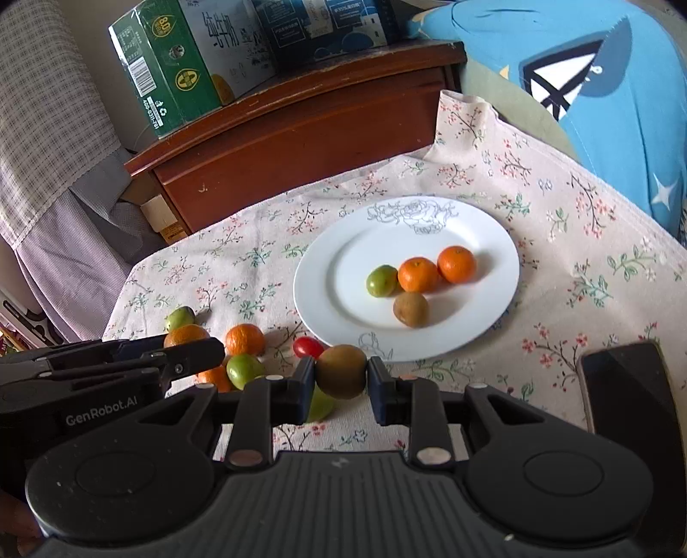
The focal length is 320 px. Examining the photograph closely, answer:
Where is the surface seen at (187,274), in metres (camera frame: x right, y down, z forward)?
(-0.209, -0.019, 0.407)

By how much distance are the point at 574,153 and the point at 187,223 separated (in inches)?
20.02

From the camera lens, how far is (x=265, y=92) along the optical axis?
12.79 inches

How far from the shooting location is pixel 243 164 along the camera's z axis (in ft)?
1.326

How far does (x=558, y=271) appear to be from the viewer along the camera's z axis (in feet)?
0.750

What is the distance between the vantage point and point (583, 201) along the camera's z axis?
19.1cm

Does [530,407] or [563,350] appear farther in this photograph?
[563,350]

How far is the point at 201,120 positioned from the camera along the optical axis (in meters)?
0.338

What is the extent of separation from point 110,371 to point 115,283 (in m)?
0.593

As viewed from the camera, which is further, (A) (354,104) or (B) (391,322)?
(A) (354,104)

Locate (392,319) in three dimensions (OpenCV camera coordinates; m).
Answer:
(0.042, 0.025, 0.249)

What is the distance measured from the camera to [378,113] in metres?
0.371

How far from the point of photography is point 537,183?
0.827 ft

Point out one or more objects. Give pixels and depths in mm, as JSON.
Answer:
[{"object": "white plate", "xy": [339, 253], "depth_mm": 321}, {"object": "small brown kiwi", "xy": [342, 371], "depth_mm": 133}]

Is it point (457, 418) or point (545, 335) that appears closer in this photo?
point (457, 418)

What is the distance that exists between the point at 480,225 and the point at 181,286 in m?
0.366

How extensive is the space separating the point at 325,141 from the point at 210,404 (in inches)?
15.28

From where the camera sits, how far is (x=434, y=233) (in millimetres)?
305
